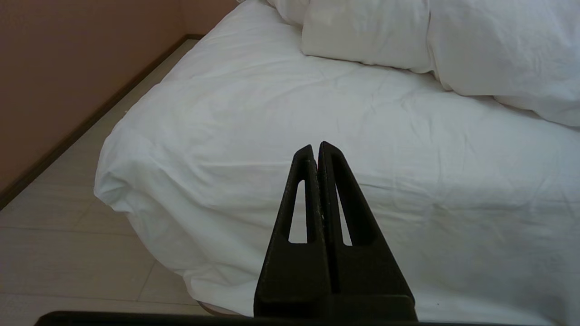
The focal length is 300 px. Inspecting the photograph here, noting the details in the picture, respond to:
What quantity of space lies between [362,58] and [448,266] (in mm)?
343

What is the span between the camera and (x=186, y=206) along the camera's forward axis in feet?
1.189

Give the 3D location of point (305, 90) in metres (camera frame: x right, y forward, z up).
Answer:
(0.024, 0.419, 0.109)

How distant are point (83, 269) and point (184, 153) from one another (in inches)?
27.66

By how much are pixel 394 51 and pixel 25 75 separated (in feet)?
3.982

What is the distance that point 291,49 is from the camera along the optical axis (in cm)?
56.1

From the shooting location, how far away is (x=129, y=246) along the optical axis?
87.1 cm

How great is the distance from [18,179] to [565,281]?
1431 millimetres

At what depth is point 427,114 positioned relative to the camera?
1.266 feet

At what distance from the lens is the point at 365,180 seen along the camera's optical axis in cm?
33.5

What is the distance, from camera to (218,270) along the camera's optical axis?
418 mm

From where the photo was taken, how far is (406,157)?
339mm

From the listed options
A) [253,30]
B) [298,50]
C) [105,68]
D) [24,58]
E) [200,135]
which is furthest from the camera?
[105,68]

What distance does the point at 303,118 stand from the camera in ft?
1.220

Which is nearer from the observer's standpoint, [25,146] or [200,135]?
[200,135]

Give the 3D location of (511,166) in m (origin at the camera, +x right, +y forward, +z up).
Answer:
(0.253, 0.334, 0.001)

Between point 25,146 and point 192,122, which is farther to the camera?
point 25,146

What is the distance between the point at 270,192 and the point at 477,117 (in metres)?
0.285

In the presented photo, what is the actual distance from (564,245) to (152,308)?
841 mm

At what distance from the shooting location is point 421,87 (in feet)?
1.476

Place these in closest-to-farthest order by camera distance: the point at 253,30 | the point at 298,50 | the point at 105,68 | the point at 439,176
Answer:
the point at 439,176
the point at 298,50
the point at 253,30
the point at 105,68

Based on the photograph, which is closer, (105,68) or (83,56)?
(83,56)

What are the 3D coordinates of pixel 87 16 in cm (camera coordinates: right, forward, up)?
(-87.7, 129.3, 66.4)
